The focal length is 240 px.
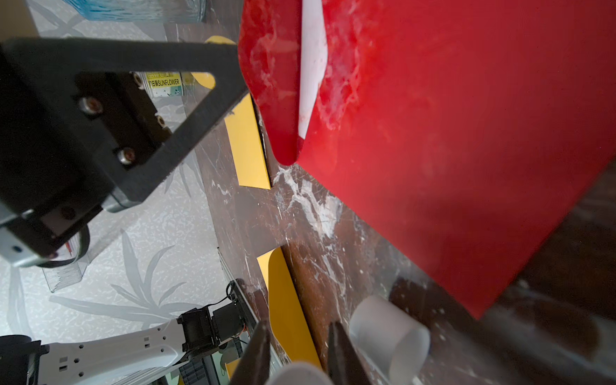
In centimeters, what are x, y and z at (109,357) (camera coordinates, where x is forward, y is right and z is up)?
(34.9, -31.0, -24.0)

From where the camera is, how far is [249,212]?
299 mm

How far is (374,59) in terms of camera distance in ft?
0.275

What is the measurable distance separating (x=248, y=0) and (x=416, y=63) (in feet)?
0.223

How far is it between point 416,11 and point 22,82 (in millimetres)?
134

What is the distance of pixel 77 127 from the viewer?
0.290ft

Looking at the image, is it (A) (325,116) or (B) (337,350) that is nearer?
(B) (337,350)

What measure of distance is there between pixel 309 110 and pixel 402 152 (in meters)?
0.056

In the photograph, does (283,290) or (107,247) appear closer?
(283,290)

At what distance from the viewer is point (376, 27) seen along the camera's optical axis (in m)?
0.080

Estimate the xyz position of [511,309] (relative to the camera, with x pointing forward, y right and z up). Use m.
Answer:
(0.069, 0.057, -0.031)

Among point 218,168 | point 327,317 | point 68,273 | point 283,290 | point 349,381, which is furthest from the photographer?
point 68,273

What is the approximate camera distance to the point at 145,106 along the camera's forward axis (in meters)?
0.118

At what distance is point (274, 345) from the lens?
0.815 ft

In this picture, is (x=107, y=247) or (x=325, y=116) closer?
(x=325, y=116)

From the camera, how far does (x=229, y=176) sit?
1.153 feet

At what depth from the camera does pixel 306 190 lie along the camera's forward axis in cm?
15.5

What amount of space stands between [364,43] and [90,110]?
0.351 ft

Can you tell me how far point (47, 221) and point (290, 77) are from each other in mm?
116

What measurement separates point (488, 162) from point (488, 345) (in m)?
0.055

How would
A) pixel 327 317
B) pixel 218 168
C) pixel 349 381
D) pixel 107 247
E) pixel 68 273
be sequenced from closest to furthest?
1. pixel 349 381
2. pixel 327 317
3. pixel 218 168
4. pixel 68 273
5. pixel 107 247

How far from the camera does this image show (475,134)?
6.6cm

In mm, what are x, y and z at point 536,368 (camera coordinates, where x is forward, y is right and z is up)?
(67, 62, -45)
